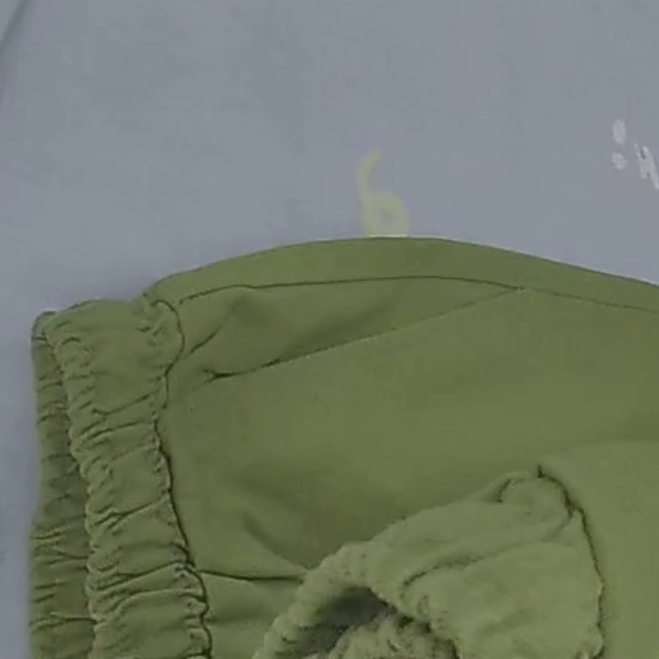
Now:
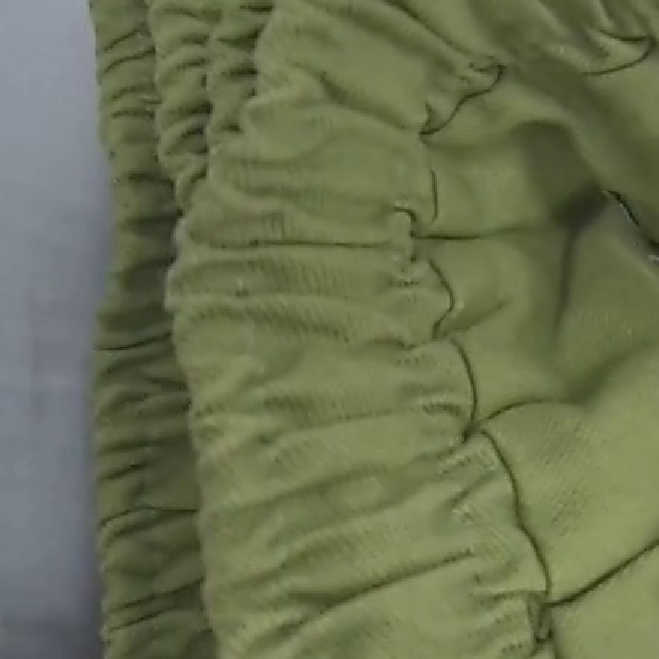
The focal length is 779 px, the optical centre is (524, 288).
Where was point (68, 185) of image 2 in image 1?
[16, 441]
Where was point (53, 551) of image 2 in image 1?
[4, 630]
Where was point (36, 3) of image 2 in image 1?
out of view
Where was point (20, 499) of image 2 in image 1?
out of view
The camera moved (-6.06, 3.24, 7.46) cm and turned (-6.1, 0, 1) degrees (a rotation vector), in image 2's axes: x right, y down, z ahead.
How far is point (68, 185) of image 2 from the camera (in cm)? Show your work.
Same point in image 1: (16, 441)
Lens distortion: too large to triangulate
Depth ≈ 8.4 cm
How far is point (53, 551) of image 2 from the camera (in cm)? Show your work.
Same point in image 1: (4, 630)
Lens distortion: too large to triangulate
Depth ≈ 7.2 cm
